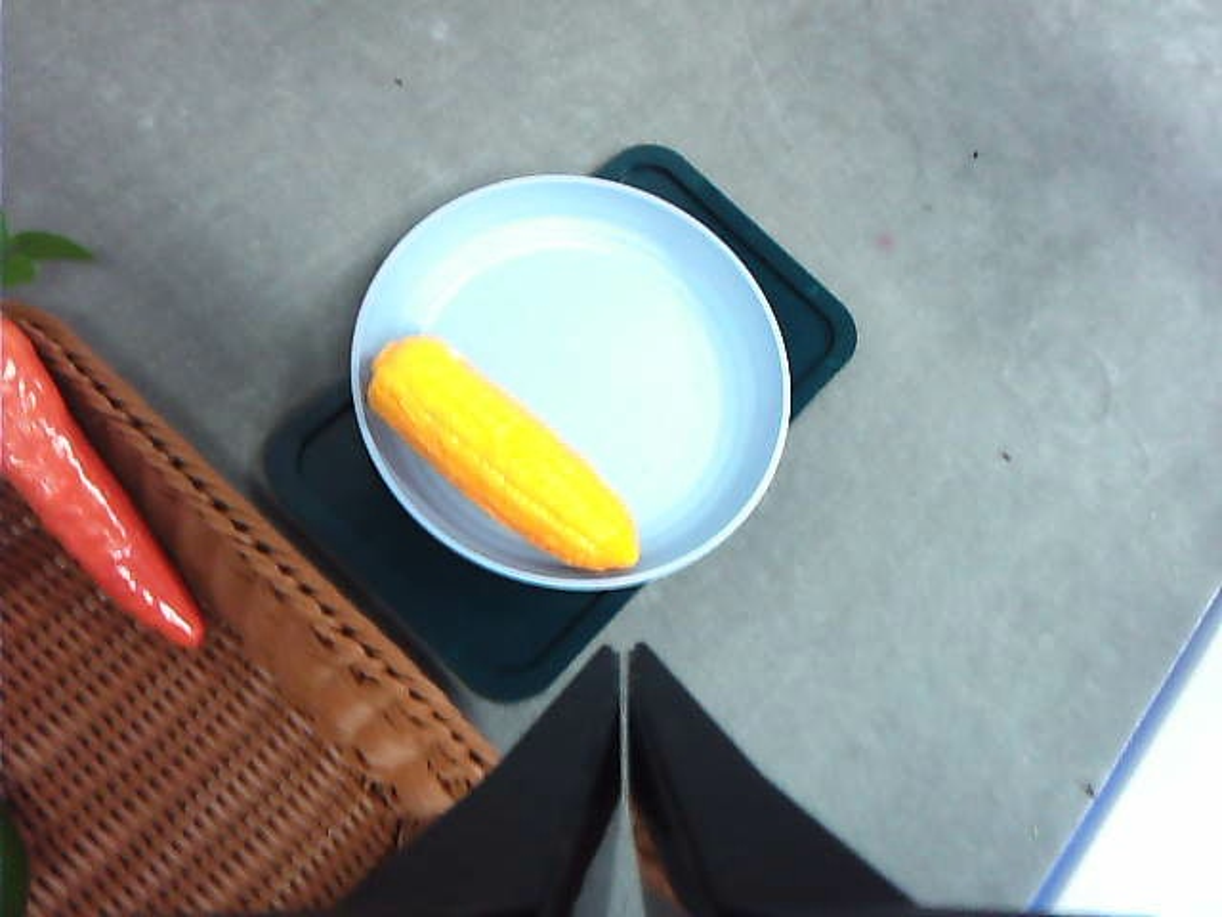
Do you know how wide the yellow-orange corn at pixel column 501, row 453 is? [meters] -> 0.044 m
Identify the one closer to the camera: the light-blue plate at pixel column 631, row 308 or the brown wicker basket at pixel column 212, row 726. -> the brown wicker basket
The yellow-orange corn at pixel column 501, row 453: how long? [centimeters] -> 14.1 cm
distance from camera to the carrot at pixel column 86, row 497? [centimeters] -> 32.4 cm
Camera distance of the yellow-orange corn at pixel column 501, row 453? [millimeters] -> 361 mm
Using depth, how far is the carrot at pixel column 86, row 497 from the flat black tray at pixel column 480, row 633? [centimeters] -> 15.9 cm
